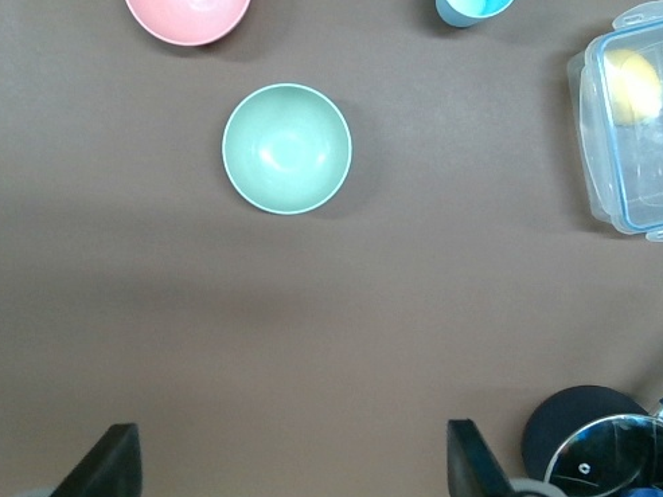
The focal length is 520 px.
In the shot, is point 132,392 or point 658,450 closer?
point 658,450

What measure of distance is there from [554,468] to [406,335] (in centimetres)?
21.3

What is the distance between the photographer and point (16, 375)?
2.138 feet

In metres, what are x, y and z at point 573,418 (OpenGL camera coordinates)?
(0.272, -0.191, -0.585)

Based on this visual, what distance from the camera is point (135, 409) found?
2.153 ft

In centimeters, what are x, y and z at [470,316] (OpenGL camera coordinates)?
(16.6, -8.1, -62.6)

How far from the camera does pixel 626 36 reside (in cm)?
50.9

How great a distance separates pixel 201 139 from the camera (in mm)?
597

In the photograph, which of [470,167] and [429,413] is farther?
[429,413]

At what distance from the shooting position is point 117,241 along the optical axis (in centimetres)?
61.9

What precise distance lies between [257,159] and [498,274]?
1.023ft

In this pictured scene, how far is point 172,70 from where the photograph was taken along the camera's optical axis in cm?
58.3

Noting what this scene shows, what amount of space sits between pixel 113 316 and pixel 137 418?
0.136 meters

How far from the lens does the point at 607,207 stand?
0.557m

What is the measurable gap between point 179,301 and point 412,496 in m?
0.386

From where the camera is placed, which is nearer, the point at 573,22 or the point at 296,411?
the point at 573,22

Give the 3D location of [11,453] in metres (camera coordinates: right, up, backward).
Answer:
(-0.414, -0.266, -0.671)

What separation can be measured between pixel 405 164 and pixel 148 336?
37.3 cm

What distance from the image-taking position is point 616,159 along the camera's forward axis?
1.712 feet

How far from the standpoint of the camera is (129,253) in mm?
621

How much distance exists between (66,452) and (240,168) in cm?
43.5
